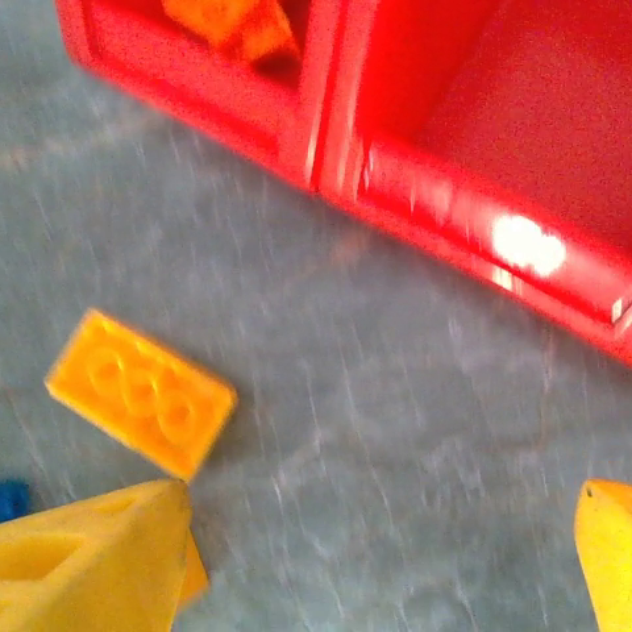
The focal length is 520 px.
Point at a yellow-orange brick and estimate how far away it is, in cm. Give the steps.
Pixel: (141, 393)
Edge pixels: (113, 437), (168, 349)
Size in pixels = sqrt((168 - 113)^2 + (437 - 349)^2) = 104 px
True size ≈ 3.5 cm
Distance from the camera = focal length * true size / size in pixels = 520 * 3.5 / 104 = 17.5 cm
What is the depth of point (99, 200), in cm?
22.1
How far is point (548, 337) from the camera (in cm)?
18.5
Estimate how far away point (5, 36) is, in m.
0.25
